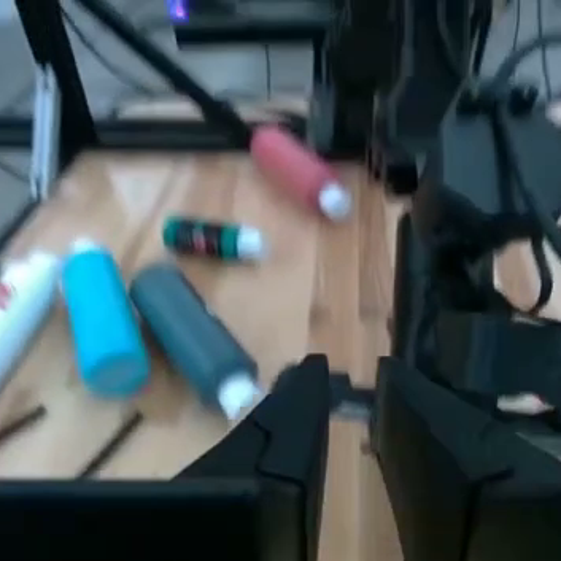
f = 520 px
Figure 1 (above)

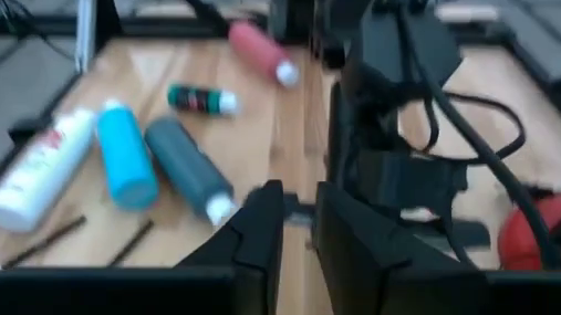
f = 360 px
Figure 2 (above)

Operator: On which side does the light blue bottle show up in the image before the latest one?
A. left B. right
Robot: A. left
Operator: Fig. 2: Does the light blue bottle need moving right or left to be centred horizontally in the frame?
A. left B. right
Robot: B. right
